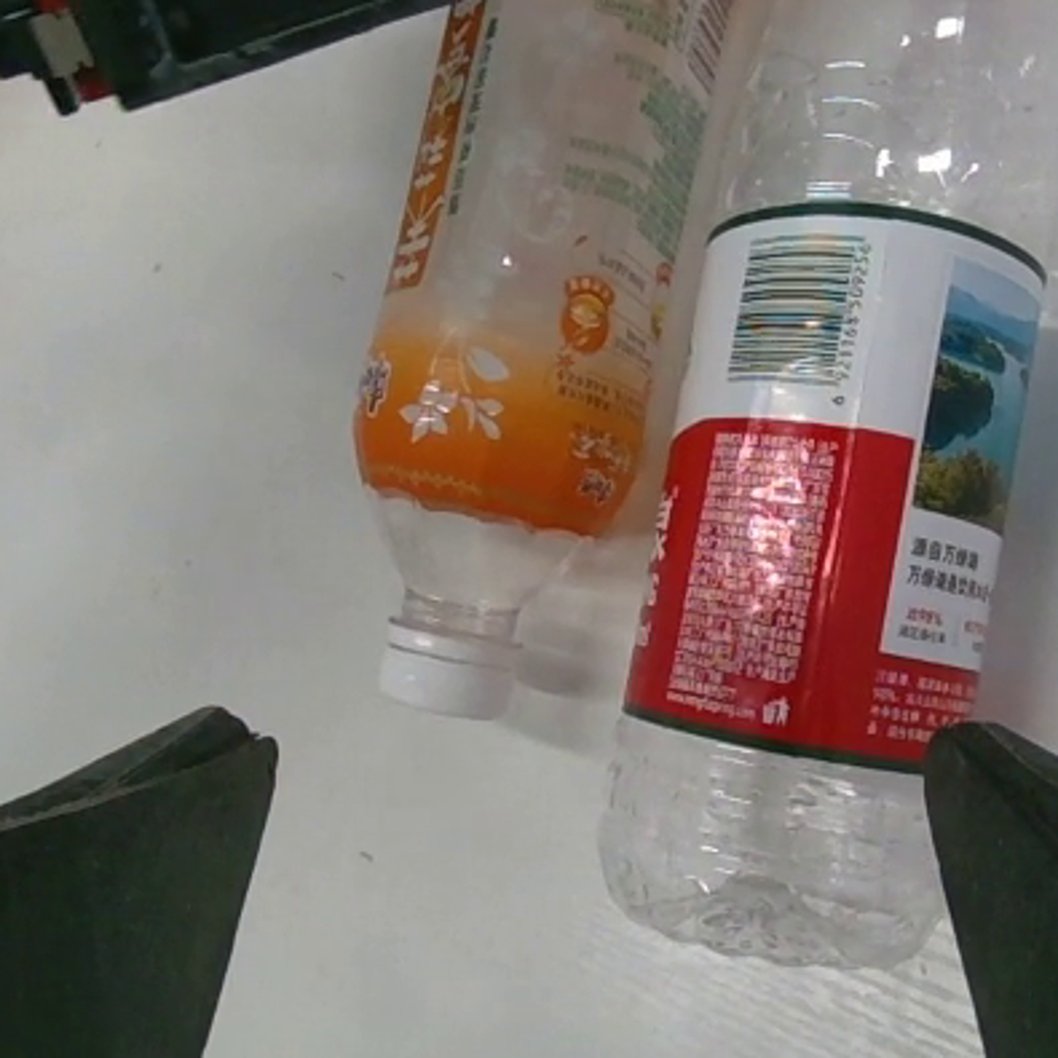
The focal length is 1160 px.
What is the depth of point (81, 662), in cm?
38.8
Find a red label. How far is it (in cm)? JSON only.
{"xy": [767, 673], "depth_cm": 18.5}
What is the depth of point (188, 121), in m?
0.39
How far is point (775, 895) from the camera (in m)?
0.18
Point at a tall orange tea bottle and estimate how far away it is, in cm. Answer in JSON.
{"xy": [507, 379], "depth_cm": 23.1}
